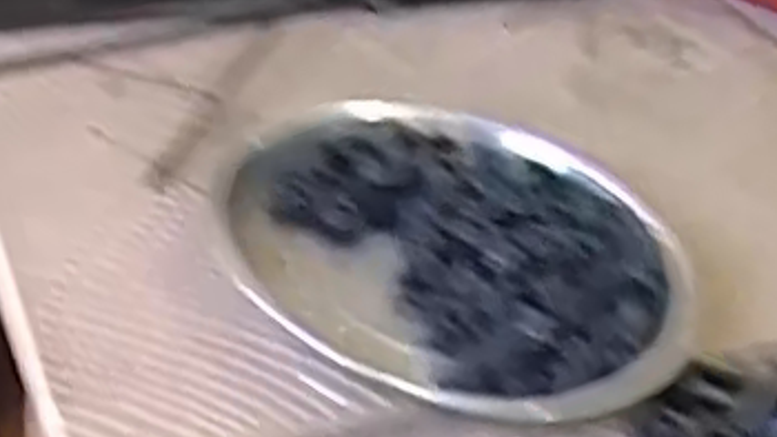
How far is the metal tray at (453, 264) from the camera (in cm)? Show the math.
Endpoints: (220, 188), (690, 346)
Physical span ≈ 19.5 cm
Apparent span = √((690 - 220)² + (346 - 188)²) = 496 px
Focal length ≈ 1290 px
Depth = focal length · physical span / apparent span = 1290 · 19.5 / 496 = 50.7 cm
